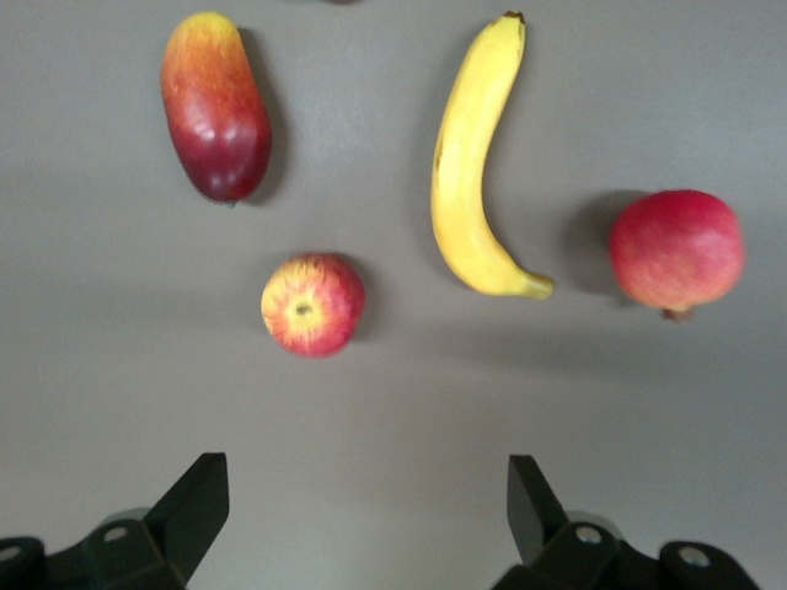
**Question:** Should a gripper that must stay clear of the banana near (474, 160) avoid moving right from the apple near (312, 304), as seen by the camera?
1. yes 2. no
**Answer:** 1

**Question:** On the horizontal interval spanning the centers of the banana near (474, 160) and the apple near (312, 304), which end, left or right, is the banana near (474, 160) at?
1. left 2. right
**Answer:** 2

**Question:** Reading the image line by line, starting at the top like a page of text, which of the apple near (312, 304) or the banana near (474, 160) comes later?
1. the banana 2. the apple
**Answer:** 2

**Question:** Suppose a haze effect is added that grows stronger toward the top of the picture; which of the banana near (474, 160) or the apple near (312, 304) looks hazier?
1. the apple 2. the banana
**Answer:** 2

